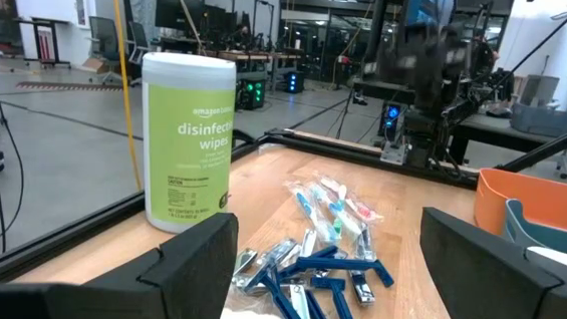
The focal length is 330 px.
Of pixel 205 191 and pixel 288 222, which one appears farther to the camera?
pixel 288 222

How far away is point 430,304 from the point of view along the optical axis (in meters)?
0.337

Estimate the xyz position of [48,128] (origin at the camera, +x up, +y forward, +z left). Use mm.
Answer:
(303, 3302, 2321)

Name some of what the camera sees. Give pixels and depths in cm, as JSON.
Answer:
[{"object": "canister", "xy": [189, 137], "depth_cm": 37.1}]

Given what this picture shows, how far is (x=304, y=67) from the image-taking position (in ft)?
19.074

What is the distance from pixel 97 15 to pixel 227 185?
6493mm

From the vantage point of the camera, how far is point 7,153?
2.639m

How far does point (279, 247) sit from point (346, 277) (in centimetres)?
8.7

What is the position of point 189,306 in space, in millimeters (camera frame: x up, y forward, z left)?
(-32, 70, 20)

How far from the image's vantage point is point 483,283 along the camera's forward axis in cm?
7.3

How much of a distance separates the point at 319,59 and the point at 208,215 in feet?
18.553

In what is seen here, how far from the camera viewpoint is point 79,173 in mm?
2465

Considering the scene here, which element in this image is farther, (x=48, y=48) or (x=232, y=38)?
(x=48, y=48)

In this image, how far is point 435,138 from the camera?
693 millimetres

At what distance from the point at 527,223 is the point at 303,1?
229.10 inches

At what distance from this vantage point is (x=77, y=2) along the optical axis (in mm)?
5499

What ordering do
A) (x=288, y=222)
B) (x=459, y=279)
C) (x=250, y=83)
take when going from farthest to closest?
1. (x=250, y=83)
2. (x=288, y=222)
3. (x=459, y=279)

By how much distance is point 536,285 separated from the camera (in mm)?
58
